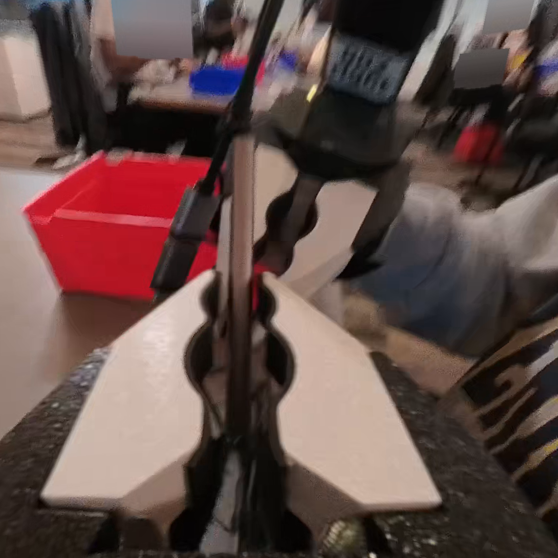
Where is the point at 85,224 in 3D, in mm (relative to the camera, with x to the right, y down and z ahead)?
(-192, -52, 374)

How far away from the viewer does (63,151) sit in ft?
10.245

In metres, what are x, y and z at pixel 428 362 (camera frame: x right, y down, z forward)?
(0.313, 0.187, 0.872)

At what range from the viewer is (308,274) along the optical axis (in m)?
0.167

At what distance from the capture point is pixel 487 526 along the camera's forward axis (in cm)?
6.1

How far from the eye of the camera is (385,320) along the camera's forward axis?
1.258 ft

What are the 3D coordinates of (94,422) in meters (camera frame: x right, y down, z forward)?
(-0.036, 0.028, 0.071)

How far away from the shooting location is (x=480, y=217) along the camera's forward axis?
0.383m

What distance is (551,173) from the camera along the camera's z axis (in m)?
3.138

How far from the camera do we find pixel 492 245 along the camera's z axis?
0.363 meters

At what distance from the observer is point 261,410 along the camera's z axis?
302 millimetres

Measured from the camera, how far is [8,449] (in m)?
0.063
